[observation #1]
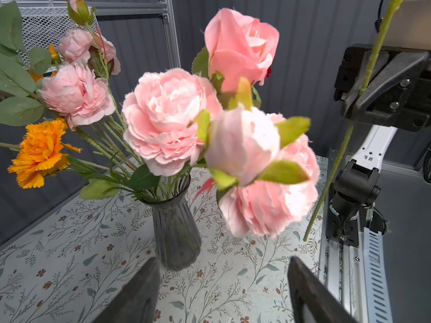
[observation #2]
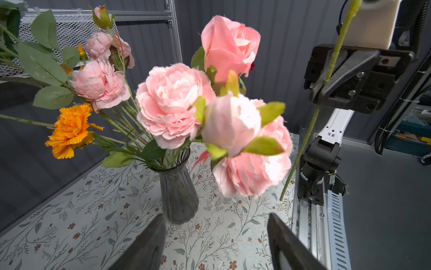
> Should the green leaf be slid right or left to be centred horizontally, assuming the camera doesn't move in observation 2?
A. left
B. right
B
